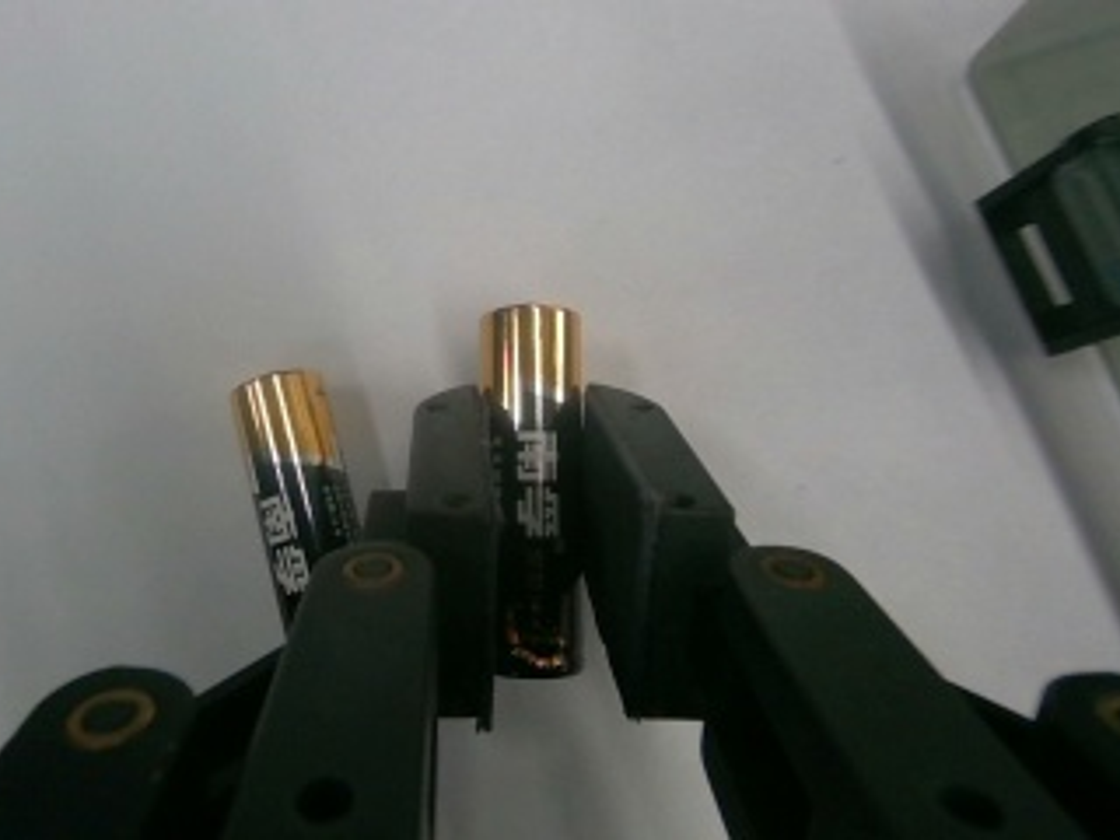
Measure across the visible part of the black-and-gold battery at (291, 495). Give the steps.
True size ≈ 1.3 cm
Edge pixels: (257, 504), (349, 481)
Apparent size = √((349 − 257)² + (504 − 481)²) = 95 px
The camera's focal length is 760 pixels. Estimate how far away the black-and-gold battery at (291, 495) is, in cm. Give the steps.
Depth = focal length × true size ÷ apparent size = 760 × 1.3 ÷ 95 = 10.4 cm
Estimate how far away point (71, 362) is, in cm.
12.5
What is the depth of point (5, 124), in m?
0.132
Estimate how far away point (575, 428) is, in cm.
9.3
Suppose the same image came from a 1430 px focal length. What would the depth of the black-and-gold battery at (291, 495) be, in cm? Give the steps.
Depth = focal length × true size ÷ apparent size = 1430 × 1.3 ÷ 95 = 19.6 cm
